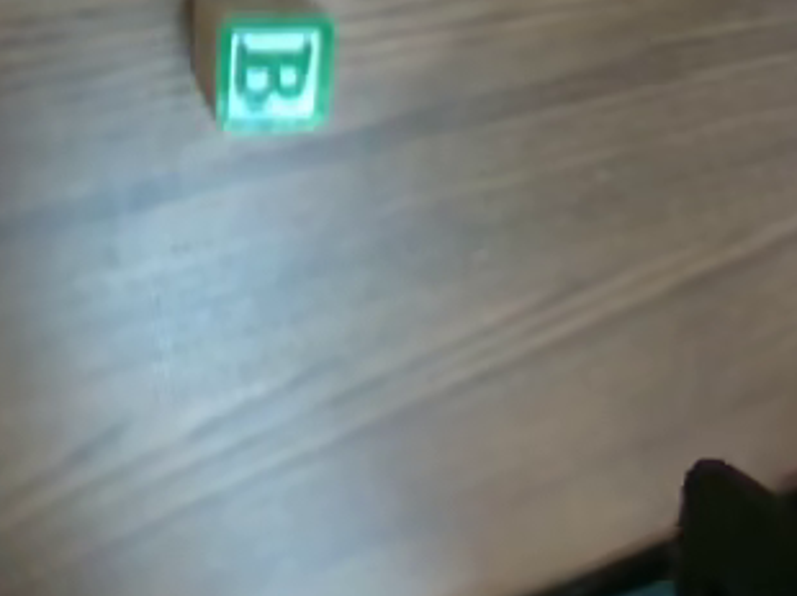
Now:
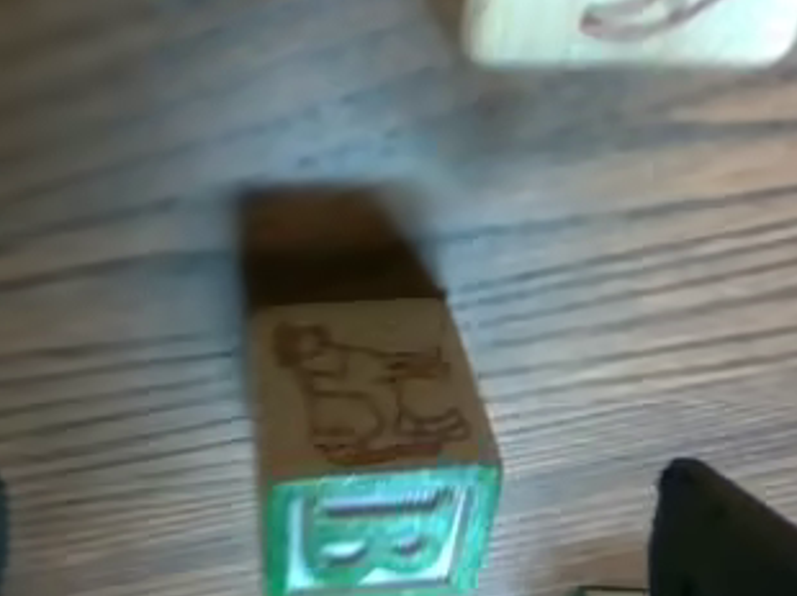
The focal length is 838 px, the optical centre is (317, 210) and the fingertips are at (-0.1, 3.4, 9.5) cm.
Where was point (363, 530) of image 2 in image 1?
[268, 72]
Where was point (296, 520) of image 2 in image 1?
[235, 60]
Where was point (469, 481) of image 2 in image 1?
[317, 36]
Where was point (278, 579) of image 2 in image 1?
[225, 108]
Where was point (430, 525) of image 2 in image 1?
[301, 70]
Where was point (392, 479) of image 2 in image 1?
[281, 30]
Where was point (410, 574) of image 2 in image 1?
[293, 108]
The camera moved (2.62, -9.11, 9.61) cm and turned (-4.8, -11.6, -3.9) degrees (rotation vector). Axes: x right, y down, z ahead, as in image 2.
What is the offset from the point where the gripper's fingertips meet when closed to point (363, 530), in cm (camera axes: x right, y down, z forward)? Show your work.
In image 1: (268, 72)
Lens distortion: small
With the camera's turn undone = (268, 72) rotated by (4.8, 11.6, 3.9) degrees = (451, 0)
Parallax in y = 0 − 530 = -530 px
Pixels from centre = 0 − 210 = -210 px
Depth = (focal length × move down − pixels from centre × move ahead) / parallax = (838 × (-9.11) − (-210) × 9.61) / (-530) = (-7634.18 − (-2018.1)) / (-530) = -5616.08 / (-530) = 10.6 cm
Right of the camera = (x − centre x) × depth / focal length = (363 − 317) × 10.6 / 838 = 0.6 cm
Down from the camera = (y − centre y) × depth / focal length = (530 − 210) × 10.6 / 838 = 4.0 cm
From the fingertips = (right, down, depth) − fingertips = (0.6, 4.0, 10.6) − (-0.1, 3.4, 9.5) = (0.7, 0.6, 1.1) cm
Between the fingers? maybe
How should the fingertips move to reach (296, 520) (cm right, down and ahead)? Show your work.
In image 1: (235, 60)
Lens distortion: small
With the camera's turn undone = (235, 60) rotated by (4.8, 11.6, 3.9) degrees = (418, -14)
Parallax in y = -14 − 520 = -534 px
Pixels from centre = -14 − 210 = -224 px
Depth = (focal length × move down − pixels from centre × move ahead) / parallax = (838 × (-9.11) − (-224) × 9.61) / (-534) = (-7634.18 − (-2152.64)) / (-534) = -5481.54 / (-534) = 10.3 cm
Right of the camera = (x − centre x) × depth / focal length = (296 − 317) × 10.3 / 838 = -0.3 cm
Down from the camera = (y − centre y) × depth / focal length = (520 − 210) × 10.3 / 838 = 3.8 cm
From the fingertips = (right, down, depth) − fingertips = (-0.3, 3.8, 10.3) − (-0.1, 3.4, 9.5) = (-0.2, 0.4, 0.8) cm
Between the fingers? yes
